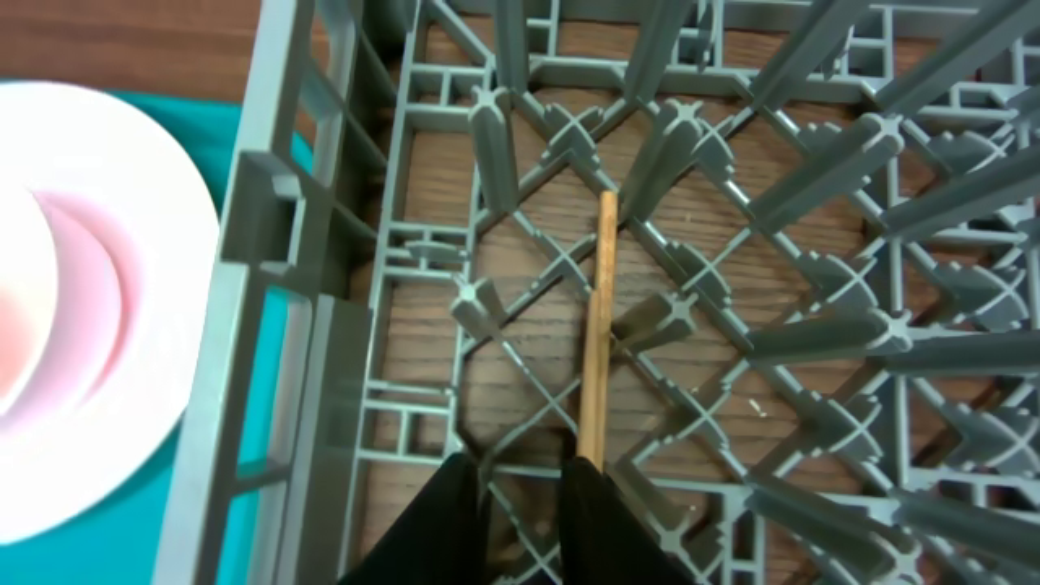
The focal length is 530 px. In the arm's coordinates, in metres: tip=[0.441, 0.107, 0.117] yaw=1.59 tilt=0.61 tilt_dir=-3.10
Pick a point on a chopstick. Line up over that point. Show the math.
Chopstick: pixel (600, 327)
Going straight down, the gripper lands at: (521, 432)
Gap right in the picture ~ 0.029 m
Gap up in the picture ~ 0.038 m
Picture right, in the arm's axes = (cos(yaw), sin(yaw)) = (cos(1.59), sin(1.59)) = (-0.019, 1.000)
Picture up, in the arm's axes = (-sin(yaw), cos(yaw)) = (-1.000, -0.019)
Move = gap right * picture right + gap up * picture up = 0.029 * (-0.019, 1.000) + 0.038 * (-1.000, -0.019) = (-0.039, 0.028) m
Goal = tip + move = (0.441, 0.107) + (-0.039, 0.028) = (0.402, 0.135) m
Distance to move = sqrt((-0.039)**2 + 0.028**2) = 0.048 m
Lined up before the move (within 0.02 m)? 0.048 >= 0.02, so no
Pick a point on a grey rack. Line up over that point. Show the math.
Grey rack: pixel (278, 244)
Going straight down, the gripper lands at: (521, 432)
Gap right in the picture ~ -0.067 m
Gap up in the picture ~ 0.056 m
Picture right, in the arm's axes = (cos(yaw), sin(yaw)) = (cos(1.59), sin(1.59)) = (-0.019, 1.000)
Picture up, in the arm's axes = (-sin(yaw), cos(yaw)) = (-1.000, -0.019)
Move = gap right * picture right + gap up * picture up = -0.067 * (-0.019, 1.000) + 0.056 * (-1.000, -0.019) = (-0.055, -0.068) m
Goal = tip + move = (0.441, 0.107) + (-0.055, -0.068) = (0.386, 0.039) m
Distance to move = sqrt((-0.055)**2 + (-0.068)**2) = 0.087 m
Lined up before the move (within 0.02 m)? 0.087 >= 0.02, so no
